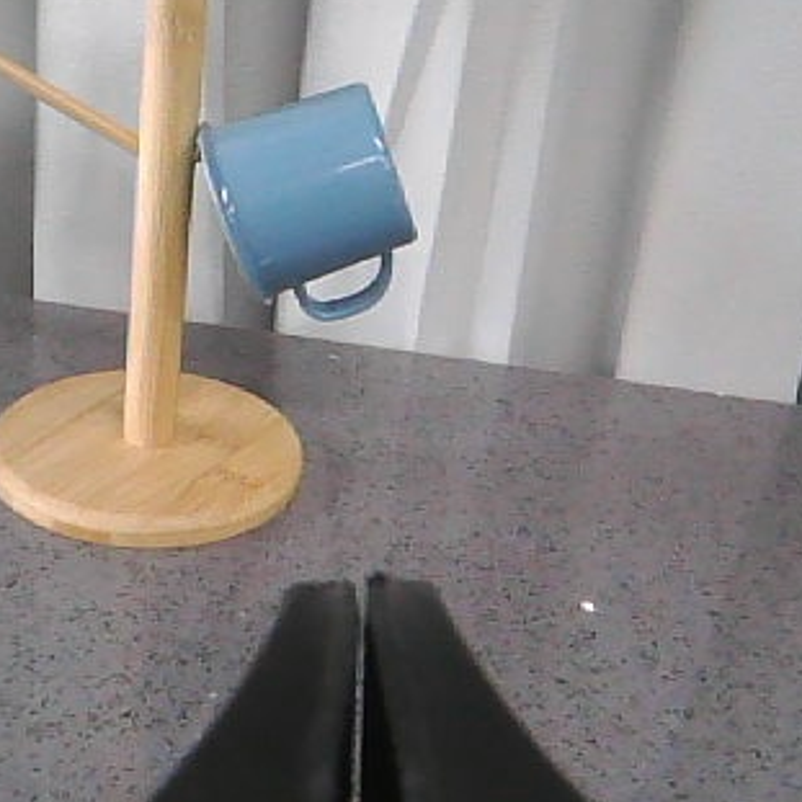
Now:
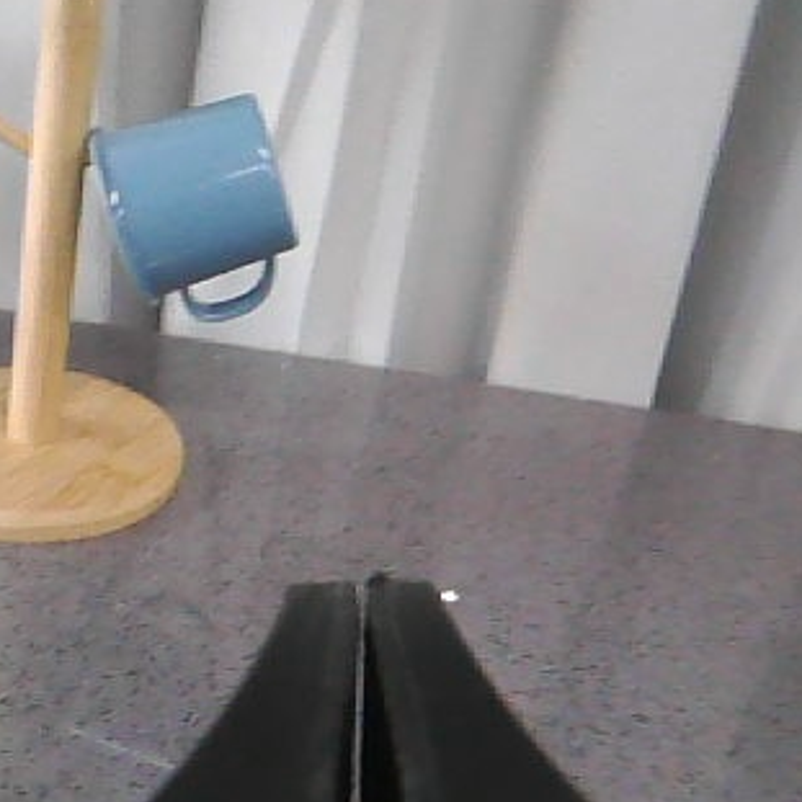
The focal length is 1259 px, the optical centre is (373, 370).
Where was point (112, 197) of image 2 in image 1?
[222, 194]
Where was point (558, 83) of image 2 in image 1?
[692, 60]
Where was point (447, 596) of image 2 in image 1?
[582, 606]
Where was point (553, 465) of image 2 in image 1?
[692, 466]
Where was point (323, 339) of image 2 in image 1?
[443, 336]
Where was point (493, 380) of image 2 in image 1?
[624, 376]
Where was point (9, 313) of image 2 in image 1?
[123, 315]
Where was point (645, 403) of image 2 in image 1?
[790, 399]
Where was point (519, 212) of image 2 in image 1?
[650, 199]
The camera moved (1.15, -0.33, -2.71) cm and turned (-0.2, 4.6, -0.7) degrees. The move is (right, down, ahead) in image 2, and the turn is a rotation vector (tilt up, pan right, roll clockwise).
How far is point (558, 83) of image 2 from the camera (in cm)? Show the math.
Same point in image 1: (692, 60)
Lens distortion: small
Without the rotation = (692, 60) rotated by (0.2, -4.6, 0.7) degrees = (590, 64)
Shift in x = 590 − 558 = 32 px
Pixels from centre = 590 − 373 = 217 px
Depth = (focal length × move right − pixels from centre × move ahead) ÷ shift = (1259 × 1.15 − 217 × (-2.71)) ÷ 32 = (1447.85 − (-588.07)) ÷ 32 = 2035.92 ÷ 32 = 63.6 cm
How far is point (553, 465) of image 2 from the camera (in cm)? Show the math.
Same point in image 1: (692, 466)
Lens distortion: small
Without the rotation = (692, 466) rotated by (0.2, -4.6, 0.7) degrees = (585, 463)
Shift in x = 585 − 553 = 32 px
Pixels from centre = 585 − 373 = 212 px
Depth = (focal length × move right − pixels from centre × move ahead) ÷ shift = (1259 × 1.15 − 212 × (-2.71)) ÷ 32 = (1447.85 − (-574.52)) ÷ 32 = 2022.37 ÷ 32 = 63.2 cm
